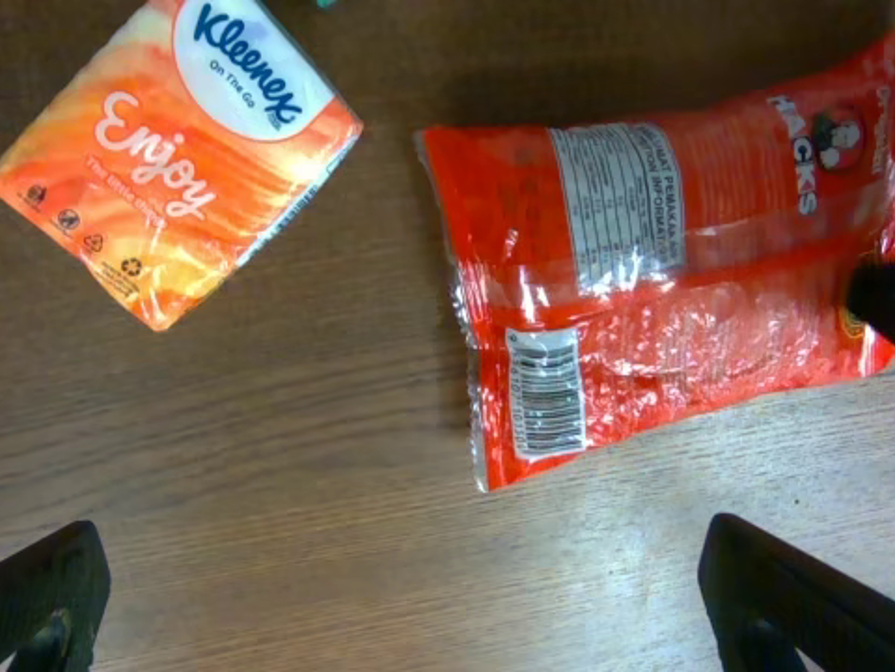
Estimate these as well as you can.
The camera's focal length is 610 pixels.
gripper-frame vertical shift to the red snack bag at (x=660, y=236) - 0.025 meters up
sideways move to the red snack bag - 0.069 meters to the right
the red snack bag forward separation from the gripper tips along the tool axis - 0.089 meters
